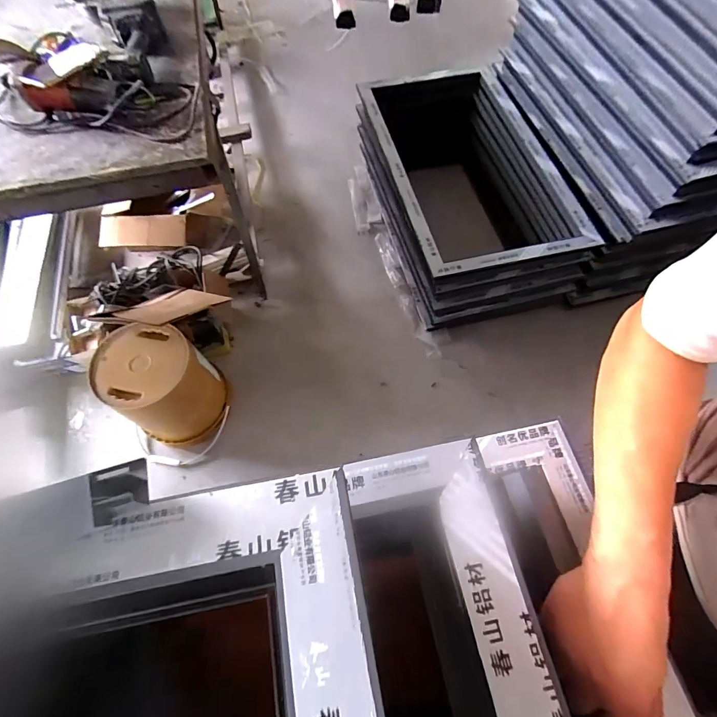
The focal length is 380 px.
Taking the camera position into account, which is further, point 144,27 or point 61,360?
point 61,360

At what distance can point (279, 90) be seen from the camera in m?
2.045

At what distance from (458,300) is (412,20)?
6.188ft

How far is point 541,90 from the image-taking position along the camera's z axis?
1377mm

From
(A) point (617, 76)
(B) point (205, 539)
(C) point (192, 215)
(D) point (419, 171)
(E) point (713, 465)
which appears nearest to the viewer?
(B) point (205, 539)

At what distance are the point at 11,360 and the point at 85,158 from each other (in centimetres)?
91.5

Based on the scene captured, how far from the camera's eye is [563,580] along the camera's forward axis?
330 mm

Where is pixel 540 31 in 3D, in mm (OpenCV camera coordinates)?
(624, -1122, 1341)

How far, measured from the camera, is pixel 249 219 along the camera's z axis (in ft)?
5.504

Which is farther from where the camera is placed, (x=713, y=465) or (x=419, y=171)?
(x=419, y=171)

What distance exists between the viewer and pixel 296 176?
6.006 feet

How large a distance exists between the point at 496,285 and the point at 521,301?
7.01 inches

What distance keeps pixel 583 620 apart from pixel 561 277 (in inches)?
47.39

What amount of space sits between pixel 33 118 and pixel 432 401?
127.6cm

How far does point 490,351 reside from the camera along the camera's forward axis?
1.389 meters

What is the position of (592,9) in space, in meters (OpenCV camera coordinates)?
(0.704, -1.047, 1.176)

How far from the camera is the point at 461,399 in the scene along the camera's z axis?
135.1 cm

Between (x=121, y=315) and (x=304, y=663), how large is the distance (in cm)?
113.1

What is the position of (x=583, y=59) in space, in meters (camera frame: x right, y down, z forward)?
(0.631, -0.839, 1.096)

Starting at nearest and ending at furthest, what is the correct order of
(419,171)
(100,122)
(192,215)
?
(100,122)
(192,215)
(419,171)

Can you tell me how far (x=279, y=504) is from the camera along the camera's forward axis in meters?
0.242

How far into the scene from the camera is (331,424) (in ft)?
4.375

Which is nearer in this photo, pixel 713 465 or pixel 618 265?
pixel 713 465
